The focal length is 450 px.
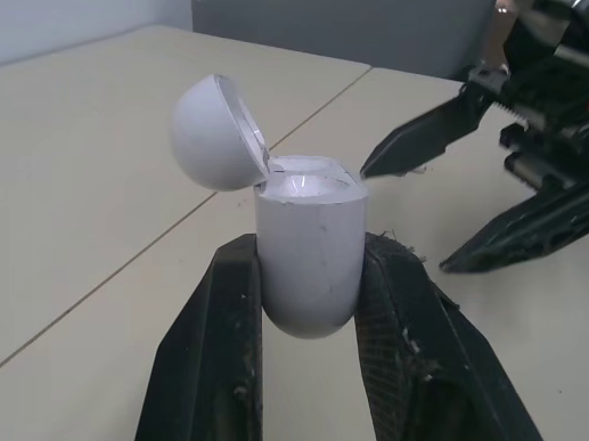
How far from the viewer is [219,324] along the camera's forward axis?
0.065m

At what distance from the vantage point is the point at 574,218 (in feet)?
0.518

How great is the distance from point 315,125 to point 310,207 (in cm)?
36.9

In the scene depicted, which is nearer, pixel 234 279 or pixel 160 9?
pixel 234 279

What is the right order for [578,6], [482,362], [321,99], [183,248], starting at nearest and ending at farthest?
[482,362] < [578,6] < [183,248] < [321,99]

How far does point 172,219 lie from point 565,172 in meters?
0.217

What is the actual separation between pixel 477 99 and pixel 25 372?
24.4cm

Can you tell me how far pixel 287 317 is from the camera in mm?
82

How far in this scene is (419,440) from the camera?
65mm

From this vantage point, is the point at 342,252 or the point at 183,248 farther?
the point at 183,248

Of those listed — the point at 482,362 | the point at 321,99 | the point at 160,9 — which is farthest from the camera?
the point at 160,9

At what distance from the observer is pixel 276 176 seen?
8.2cm

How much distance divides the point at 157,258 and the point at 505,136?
0.643ft

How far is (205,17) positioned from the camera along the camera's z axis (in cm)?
80.2

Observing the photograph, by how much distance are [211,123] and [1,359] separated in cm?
18.9

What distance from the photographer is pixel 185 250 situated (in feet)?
0.875

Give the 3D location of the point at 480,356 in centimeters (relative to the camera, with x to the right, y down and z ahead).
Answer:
(2.6, 1.9, 6.4)

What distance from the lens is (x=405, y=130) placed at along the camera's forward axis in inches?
8.52

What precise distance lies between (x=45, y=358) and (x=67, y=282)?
0.050 m

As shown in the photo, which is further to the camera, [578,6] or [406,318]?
[578,6]

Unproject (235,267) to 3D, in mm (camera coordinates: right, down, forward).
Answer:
(-10, 8, 76)

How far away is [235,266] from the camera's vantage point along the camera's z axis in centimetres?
7.6

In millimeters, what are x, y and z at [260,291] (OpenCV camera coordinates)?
(-6, 12, 77)
